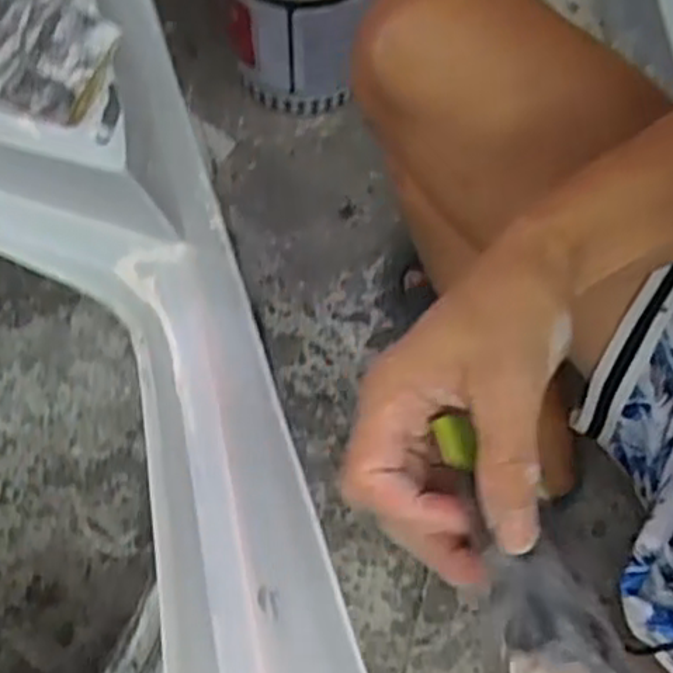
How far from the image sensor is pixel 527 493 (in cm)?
32.0

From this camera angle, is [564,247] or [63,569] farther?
[63,569]

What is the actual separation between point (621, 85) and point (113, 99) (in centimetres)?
28.4

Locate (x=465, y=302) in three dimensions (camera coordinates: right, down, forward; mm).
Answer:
(49, -13, 340)

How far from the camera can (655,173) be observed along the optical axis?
365mm

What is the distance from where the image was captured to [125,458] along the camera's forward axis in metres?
0.812

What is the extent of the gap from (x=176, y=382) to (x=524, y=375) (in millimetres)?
226

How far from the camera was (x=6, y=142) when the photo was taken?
19.41 inches

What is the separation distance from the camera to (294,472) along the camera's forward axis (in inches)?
16.70

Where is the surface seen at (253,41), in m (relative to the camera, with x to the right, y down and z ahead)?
(-0.074, -0.264, 0.777)

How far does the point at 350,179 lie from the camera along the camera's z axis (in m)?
0.887

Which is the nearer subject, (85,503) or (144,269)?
(144,269)

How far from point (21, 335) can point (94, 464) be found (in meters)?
0.143

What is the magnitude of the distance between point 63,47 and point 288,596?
1.062ft

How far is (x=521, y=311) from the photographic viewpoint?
0.337 m

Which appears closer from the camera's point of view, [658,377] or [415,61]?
[415,61]

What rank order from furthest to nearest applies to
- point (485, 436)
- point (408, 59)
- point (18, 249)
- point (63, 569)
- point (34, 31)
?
point (63, 569) → point (18, 249) → point (34, 31) → point (408, 59) → point (485, 436)

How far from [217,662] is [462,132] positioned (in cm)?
28.6

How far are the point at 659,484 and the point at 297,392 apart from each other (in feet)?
1.179

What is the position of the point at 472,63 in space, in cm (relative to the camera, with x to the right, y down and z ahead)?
(6.9, -13.8, 44.3)

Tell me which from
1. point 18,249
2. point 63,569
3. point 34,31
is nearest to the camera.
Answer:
point 34,31

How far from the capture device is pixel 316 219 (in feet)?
2.846

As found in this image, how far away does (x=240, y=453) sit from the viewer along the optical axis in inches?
16.96
